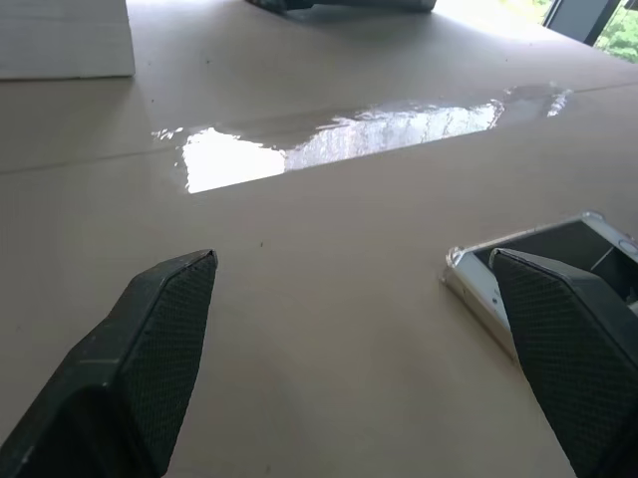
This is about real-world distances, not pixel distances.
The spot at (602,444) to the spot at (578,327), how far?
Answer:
approx. 1.8 centimetres
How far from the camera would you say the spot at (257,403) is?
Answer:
approx. 10.0 centimetres
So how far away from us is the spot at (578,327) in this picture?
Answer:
approx. 6.7 centimetres
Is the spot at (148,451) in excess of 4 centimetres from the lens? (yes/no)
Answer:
yes
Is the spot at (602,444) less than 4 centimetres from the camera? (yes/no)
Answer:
no
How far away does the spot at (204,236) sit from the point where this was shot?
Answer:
approx. 15.0 centimetres
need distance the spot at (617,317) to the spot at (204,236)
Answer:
approx. 12.8 centimetres
